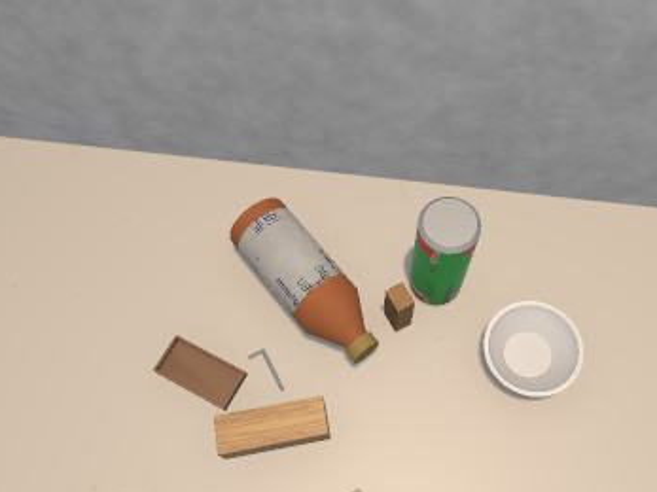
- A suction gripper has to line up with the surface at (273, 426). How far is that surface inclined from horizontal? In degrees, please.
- Around 0 degrees
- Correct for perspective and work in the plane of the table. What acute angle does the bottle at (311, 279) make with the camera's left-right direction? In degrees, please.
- Around 52 degrees
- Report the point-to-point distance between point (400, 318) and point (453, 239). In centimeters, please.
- Around 11.0 cm
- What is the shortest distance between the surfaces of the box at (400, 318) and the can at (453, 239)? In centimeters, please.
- Around 1.8 cm
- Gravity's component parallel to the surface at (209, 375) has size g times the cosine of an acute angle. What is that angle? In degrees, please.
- Around 90 degrees
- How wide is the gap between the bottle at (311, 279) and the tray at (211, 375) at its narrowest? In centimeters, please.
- Around 6.8 cm
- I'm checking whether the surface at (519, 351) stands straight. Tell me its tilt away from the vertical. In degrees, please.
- Around 90 degrees
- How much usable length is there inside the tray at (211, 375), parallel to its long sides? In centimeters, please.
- Around 7.5 cm
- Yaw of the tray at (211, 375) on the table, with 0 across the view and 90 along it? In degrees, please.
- Around 29 degrees
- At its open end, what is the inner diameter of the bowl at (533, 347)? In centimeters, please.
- Around 8.5 cm
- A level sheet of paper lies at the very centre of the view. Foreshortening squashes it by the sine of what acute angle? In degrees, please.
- Around 65 degrees
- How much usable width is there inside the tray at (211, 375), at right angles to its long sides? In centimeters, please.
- Around 3.6 cm
